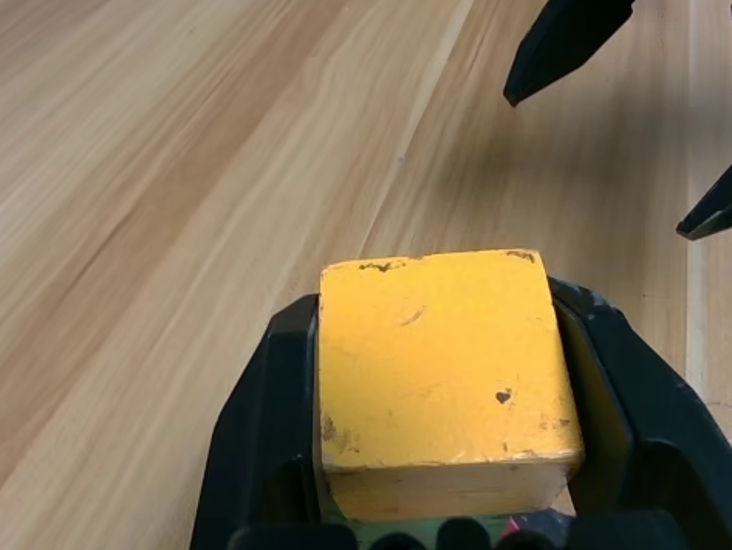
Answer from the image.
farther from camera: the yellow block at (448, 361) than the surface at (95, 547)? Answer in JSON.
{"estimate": false}
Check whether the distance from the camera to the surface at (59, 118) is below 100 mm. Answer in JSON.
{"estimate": false}
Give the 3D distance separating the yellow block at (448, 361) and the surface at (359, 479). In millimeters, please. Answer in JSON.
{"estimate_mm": 24}
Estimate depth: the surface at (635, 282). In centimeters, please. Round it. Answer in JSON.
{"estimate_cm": 26}
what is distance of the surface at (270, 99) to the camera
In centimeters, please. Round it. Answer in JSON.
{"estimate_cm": 32}
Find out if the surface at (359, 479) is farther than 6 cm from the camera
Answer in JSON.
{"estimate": true}
